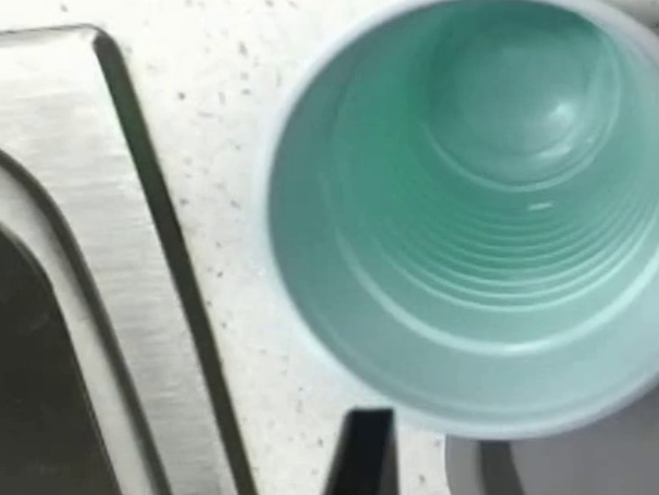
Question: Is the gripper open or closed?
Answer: Can't tell from this view

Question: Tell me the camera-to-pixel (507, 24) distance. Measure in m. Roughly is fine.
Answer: 0.31

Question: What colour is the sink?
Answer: Silver

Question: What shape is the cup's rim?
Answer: Round

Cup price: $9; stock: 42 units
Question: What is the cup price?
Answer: The cup price is $9.

